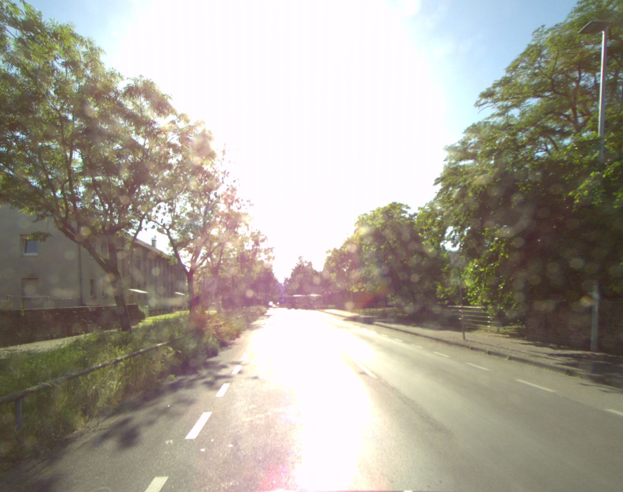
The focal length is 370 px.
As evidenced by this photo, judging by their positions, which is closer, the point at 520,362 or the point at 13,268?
the point at 520,362

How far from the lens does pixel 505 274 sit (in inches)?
450

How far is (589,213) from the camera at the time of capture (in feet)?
34.5

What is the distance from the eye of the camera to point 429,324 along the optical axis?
857 inches

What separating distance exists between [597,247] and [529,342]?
4443 millimetres

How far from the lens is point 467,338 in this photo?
1498 centimetres

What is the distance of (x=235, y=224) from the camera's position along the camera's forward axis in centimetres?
2209

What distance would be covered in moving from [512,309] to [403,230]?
1837 centimetres

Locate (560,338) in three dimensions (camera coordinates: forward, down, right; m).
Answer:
(11.66, 2.93, 7.70)

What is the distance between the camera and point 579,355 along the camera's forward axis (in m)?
10.3

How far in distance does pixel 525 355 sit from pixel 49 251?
84.1ft

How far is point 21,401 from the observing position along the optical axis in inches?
176

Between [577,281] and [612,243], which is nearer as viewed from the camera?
[612,243]

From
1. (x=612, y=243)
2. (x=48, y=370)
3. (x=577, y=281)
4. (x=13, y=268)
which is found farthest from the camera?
(x=13, y=268)

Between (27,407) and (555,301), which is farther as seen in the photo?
(555,301)

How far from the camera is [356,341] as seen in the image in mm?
14543

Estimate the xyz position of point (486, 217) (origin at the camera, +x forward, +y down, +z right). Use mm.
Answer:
(14044, -887, 6235)

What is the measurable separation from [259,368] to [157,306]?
3471 cm

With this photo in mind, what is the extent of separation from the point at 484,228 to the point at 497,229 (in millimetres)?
1672

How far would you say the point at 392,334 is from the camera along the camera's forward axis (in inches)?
714

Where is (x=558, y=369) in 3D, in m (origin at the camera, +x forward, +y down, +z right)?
(8.82, 2.99, 5.86)

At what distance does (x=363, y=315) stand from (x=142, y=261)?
22443 millimetres

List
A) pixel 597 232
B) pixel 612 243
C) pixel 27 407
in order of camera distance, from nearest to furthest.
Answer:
pixel 27 407 < pixel 612 243 < pixel 597 232
